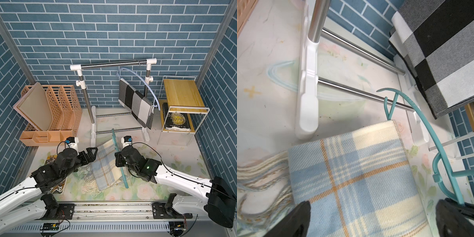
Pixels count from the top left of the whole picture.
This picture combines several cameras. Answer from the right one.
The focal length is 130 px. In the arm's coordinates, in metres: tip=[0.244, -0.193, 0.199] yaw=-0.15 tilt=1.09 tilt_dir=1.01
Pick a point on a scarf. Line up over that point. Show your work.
Scarf: at (351, 170)
Spot straight below the gripper: (317, 201)
Offset right in the picture ≈ 0.037 m
Offset up in the picture ≈ 0.040 m
Picture right, in the arm's axes = (cos(yaw), sin(yaw)) = (cos(-0.15), sin(-0.15)) = (0.989, -0.149)
Picture up, in the arm's axes = (-sin(yaw), cos(yaw)) = (0.149, 0.989)
Move = offset right · picture right + offset up · picture up = 0.037 · (0.989, -0.149) + 0.040 · (0.149, 0.989) = (0.043, 0.034) m
Target = tip + move = (0.244, -0.193) + (0.043, 0.034) = (0.287, -0.159) m
Distance to move = √(0.043² + 0.034²) = 0.055 m
Lined up before the move (within 0.02 m)? 0.055 ≥ 0.02, so no
